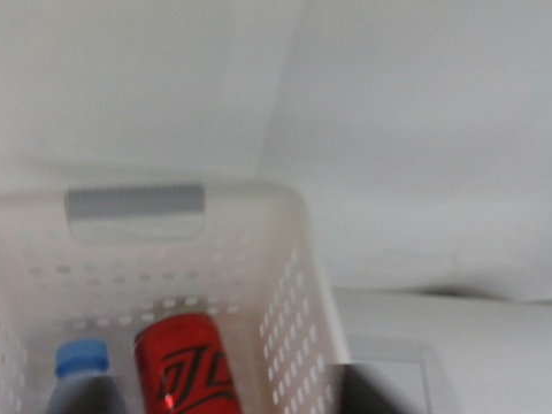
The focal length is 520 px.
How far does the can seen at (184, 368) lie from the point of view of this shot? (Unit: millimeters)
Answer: The depth is 310 millimeters.
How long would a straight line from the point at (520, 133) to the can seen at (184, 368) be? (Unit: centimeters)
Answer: Best guess: 22.2 centimeters.
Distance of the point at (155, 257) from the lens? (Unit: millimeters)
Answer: Looks like 291 millimeters.
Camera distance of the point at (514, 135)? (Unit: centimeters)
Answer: Depth: 25.6 centimeters.
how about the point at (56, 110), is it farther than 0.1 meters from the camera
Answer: yes
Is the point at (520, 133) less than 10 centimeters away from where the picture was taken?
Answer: no
